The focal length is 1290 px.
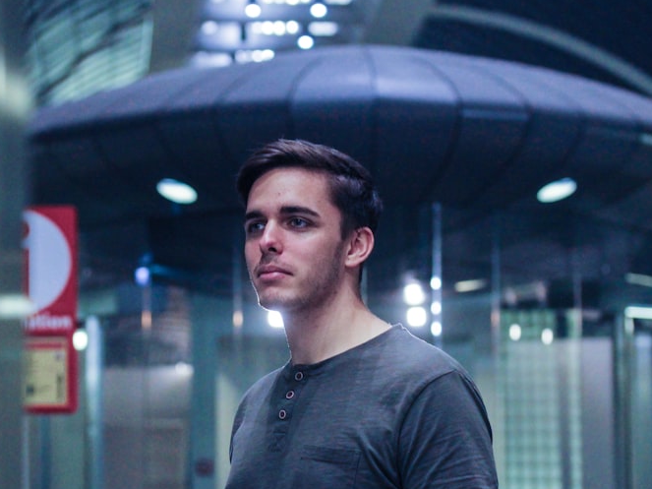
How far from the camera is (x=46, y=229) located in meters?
6.59

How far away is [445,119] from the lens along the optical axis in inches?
395

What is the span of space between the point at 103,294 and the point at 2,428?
10678 millimetres

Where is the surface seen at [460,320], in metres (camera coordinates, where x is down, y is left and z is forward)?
(0.68, -1.20, 11.54)

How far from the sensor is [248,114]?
9.94 meters

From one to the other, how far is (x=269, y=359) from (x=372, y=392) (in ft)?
31.5

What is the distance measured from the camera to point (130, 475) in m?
11.5

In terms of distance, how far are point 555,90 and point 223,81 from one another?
280cm

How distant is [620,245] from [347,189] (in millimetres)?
10102

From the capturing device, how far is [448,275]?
1157 cm

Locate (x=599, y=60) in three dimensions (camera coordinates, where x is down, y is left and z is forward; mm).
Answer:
(-5073, -7538, 35704)

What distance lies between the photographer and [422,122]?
1002cm

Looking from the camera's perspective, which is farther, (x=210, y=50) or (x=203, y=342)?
(x=210, y=50)

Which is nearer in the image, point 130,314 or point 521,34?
point 130,314

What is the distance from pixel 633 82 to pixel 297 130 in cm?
2733

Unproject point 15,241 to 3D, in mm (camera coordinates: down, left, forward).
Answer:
(-3, 319, 1312)

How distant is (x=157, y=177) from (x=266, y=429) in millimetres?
8667

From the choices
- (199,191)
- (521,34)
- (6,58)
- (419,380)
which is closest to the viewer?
(6,58)

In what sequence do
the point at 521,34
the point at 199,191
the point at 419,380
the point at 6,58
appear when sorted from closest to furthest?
the point at 6,58, the point at 419,380, the point at 199,191, the point at 521,34

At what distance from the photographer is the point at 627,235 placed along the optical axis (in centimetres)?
1215

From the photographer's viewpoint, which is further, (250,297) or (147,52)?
(147,52)

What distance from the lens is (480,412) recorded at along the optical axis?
2.14 m

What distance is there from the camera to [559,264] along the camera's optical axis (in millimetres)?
11777
